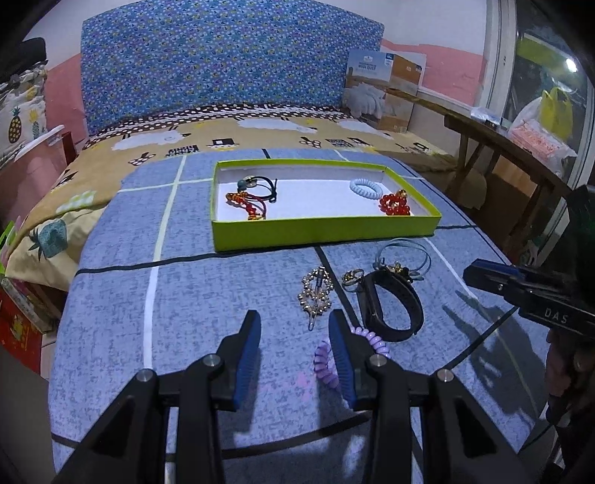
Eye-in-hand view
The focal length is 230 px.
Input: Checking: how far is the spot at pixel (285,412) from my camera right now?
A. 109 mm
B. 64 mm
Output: A.
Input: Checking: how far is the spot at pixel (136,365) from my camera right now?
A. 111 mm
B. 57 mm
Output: A.
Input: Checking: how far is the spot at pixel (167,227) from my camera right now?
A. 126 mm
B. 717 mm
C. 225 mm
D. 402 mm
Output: C.
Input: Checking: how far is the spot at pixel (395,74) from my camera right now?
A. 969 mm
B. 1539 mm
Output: A.
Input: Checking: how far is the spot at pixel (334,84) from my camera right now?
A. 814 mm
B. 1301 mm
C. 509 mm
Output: B.
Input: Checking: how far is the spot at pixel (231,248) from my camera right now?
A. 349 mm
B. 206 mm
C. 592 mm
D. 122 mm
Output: B.
